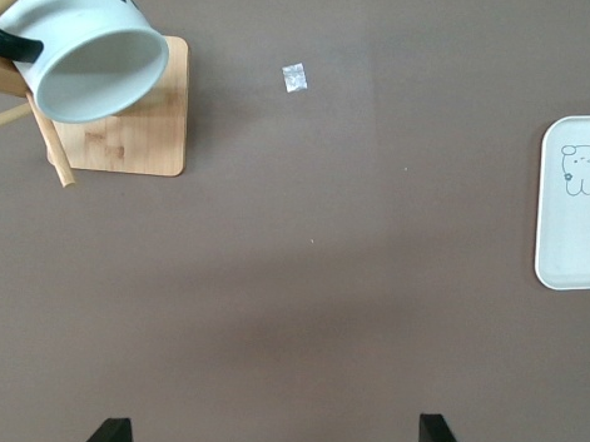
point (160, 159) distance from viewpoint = 23.1 in
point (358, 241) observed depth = 24.0 in
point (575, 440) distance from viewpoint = 25.7 in
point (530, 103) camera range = 23.2 in
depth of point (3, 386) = 25.0 in
